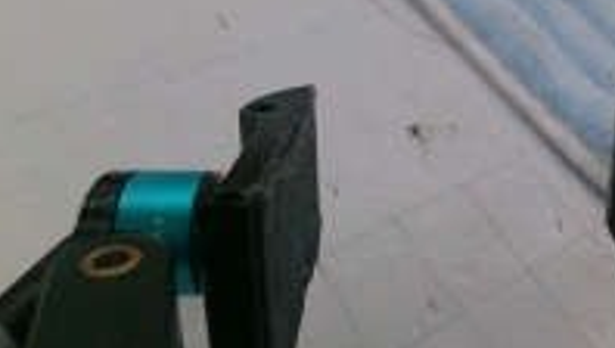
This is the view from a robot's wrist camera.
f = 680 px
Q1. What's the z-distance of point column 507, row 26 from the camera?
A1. Roughly 7.5 in

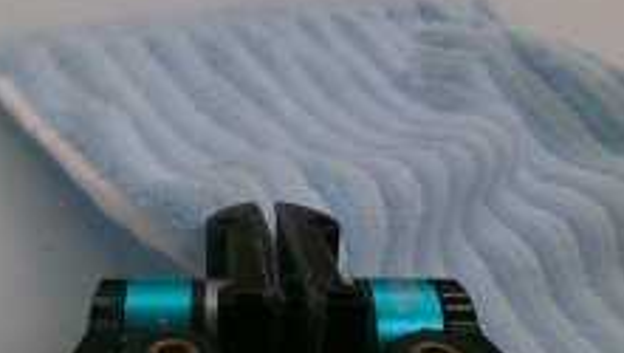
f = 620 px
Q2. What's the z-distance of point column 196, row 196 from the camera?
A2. Roughly 6.1 in

